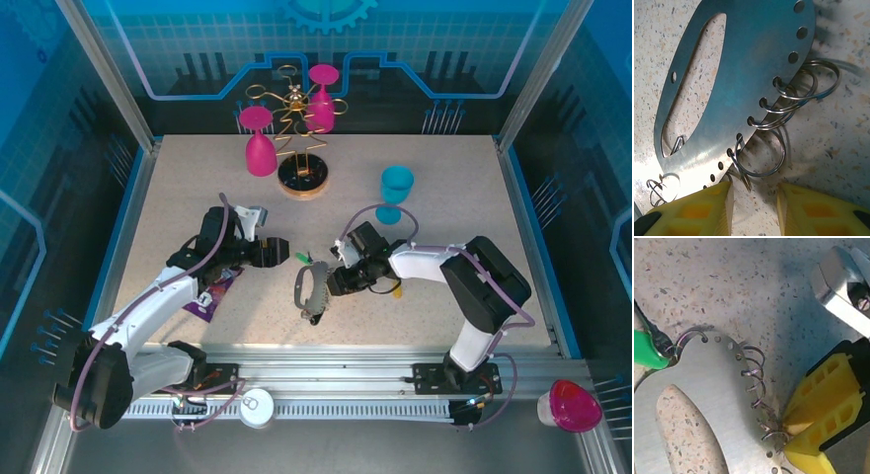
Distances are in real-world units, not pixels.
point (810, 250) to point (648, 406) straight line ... 186 mm
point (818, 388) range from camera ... 278 mm
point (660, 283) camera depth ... 253 mm
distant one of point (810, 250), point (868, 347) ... point (810, 250)
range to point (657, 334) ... 243 mm
